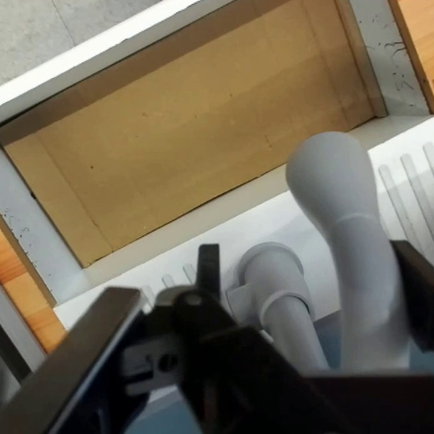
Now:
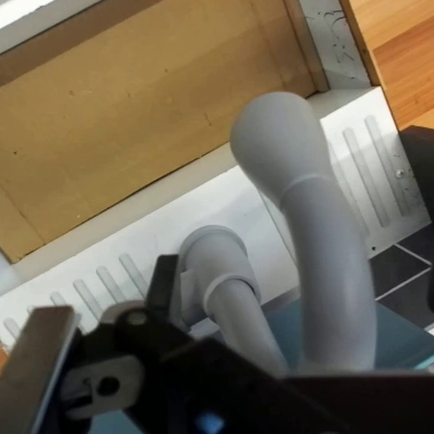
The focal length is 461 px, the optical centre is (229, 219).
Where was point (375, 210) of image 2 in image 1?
[432, 234]
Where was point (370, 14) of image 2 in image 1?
[431, 46]
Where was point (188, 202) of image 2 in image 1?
[248, 219]
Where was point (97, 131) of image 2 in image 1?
[165, 149]
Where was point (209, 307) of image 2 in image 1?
[265, 320]
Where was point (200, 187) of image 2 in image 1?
[260, 205]
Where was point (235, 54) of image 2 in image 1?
[297, 81]
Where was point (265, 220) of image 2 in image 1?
[321, 239]
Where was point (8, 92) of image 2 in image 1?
[90, 113]
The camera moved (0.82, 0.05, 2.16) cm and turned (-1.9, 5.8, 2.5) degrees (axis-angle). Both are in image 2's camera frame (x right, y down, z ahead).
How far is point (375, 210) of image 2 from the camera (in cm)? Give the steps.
In image 1: (432, 234)
Lens distortion: small
Without the rotation = (432, 234) rotated by (1.9, -5.8, -2.5) degrees = (379, 211)
Disparity in x = 379 - 375 = 4 px, too small to triangulate
Estimated depth: about 35.8 cm
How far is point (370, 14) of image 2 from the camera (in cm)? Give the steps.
In image 1: (431, 46)
Lens distortion: small
Without the rotation = (431, 46) rotated by (1.9, -5.8, -2.5) degrees = (372, 28)
Disparity in y = 28 - 14 = 14 px
Pixels from centre = 28 - 219 = -191 px
Depth = (focal length * move down - pixels from centre * move ahead) / disparity = (461 * 0.05 - (-191) * 2.16) / 14 = (23.05 - (-412.56)) / 14 = 435.61 / 14 = 31.1 cm
